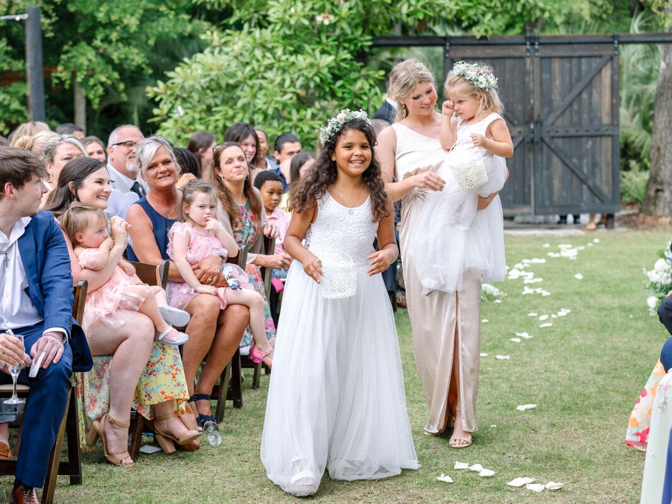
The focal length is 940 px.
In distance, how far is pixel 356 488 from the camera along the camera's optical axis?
4.43 m

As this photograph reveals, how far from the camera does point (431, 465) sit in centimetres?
472

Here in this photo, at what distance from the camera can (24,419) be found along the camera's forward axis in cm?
398

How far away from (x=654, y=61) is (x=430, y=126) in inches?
709

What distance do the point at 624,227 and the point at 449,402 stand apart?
1235 cm

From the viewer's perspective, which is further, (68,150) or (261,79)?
(261,79)

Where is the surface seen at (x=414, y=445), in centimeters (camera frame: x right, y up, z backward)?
(41, -101, -492)

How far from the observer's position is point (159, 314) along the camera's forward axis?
16.1ft

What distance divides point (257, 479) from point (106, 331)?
1069 mm

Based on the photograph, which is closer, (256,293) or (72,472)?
(72,472)

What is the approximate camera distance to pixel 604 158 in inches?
624

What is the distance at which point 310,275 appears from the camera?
4.53 metres

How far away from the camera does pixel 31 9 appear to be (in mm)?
10542

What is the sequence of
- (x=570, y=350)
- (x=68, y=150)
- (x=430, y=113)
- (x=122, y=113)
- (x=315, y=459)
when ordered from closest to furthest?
(x=315, y=459) < (x=430, y=113) < (x=68, y=150) < (x=570, y=350) < (x=122, y=113)

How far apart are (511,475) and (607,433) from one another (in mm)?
909

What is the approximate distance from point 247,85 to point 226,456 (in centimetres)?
822

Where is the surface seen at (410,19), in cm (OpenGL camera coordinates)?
(108, 338, -1372)

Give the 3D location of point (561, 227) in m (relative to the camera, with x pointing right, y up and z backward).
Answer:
(3.97, 0.43, -16.58)

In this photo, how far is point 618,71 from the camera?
15642mm

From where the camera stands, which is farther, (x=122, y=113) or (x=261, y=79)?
(x=122, y=113)

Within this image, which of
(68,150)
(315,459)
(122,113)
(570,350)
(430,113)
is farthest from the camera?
(122,113)

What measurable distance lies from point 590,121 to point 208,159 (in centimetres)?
957

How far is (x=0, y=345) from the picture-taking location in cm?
375
